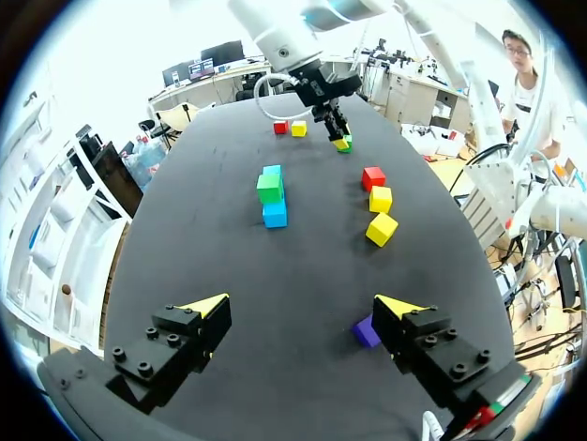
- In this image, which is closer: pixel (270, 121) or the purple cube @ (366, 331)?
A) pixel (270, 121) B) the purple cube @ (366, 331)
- B
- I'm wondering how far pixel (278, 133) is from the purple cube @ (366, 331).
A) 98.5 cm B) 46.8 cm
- B
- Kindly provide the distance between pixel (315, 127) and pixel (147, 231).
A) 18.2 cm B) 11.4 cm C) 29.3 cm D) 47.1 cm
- D
